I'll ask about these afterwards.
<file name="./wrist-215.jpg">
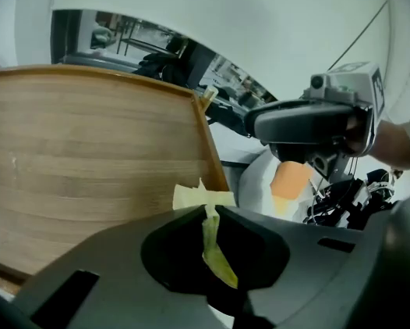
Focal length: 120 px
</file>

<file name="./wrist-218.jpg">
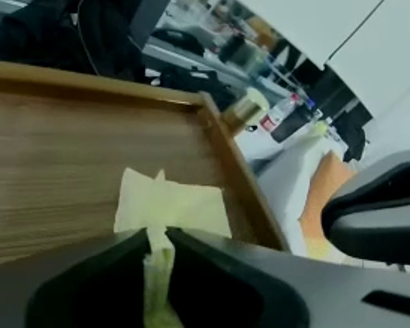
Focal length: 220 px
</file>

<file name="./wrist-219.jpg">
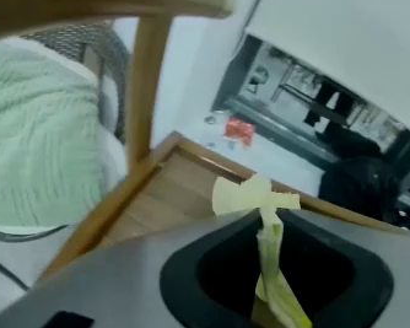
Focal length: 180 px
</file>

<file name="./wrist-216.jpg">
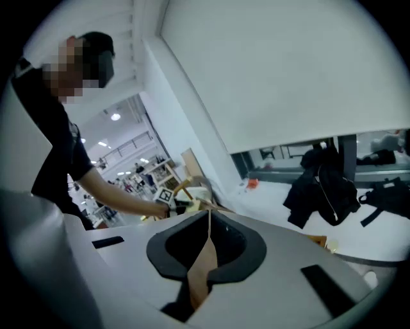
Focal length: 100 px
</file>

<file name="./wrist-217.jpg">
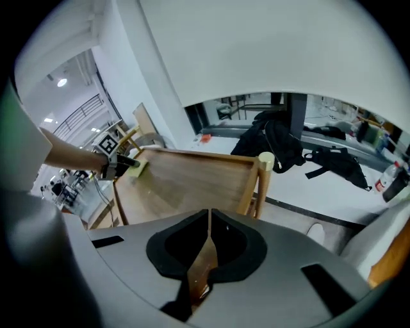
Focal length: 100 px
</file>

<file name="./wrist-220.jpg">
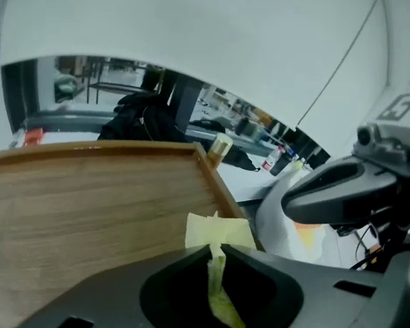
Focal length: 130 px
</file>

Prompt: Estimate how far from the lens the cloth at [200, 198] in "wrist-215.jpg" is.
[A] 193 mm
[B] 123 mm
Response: B

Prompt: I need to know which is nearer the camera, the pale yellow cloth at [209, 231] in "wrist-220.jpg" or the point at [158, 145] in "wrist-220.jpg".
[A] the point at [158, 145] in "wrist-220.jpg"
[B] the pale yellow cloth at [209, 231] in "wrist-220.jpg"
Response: B

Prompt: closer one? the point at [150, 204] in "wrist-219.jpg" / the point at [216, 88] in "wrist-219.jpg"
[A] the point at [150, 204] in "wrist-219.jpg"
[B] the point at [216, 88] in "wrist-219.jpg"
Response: A

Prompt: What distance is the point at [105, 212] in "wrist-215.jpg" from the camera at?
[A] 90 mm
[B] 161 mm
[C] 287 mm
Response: A

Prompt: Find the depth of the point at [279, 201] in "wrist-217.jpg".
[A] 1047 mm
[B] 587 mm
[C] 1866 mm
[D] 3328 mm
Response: B

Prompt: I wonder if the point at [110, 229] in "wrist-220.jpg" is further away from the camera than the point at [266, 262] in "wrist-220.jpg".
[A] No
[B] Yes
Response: B

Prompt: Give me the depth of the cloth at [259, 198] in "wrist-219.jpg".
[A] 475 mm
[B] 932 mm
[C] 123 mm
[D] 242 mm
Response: C

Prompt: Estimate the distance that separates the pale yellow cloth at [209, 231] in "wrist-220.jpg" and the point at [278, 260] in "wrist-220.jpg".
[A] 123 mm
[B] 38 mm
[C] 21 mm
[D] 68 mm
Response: D

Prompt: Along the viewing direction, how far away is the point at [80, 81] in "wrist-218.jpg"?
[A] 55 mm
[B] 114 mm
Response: B

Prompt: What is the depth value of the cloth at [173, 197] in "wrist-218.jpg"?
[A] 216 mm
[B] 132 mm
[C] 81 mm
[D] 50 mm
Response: B

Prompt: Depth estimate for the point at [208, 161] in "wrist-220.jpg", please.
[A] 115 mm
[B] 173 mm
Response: B

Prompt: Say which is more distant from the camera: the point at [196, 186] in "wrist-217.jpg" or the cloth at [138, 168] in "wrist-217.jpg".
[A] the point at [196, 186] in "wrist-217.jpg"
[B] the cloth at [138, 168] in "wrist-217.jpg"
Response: B

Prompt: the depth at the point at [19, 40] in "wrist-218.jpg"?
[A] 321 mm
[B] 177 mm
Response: A

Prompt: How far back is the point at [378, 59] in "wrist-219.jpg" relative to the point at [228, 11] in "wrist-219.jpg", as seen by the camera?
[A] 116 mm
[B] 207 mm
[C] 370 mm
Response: B

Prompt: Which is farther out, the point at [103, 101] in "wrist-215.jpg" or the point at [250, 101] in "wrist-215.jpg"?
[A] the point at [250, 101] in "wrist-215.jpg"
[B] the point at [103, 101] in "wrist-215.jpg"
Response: A

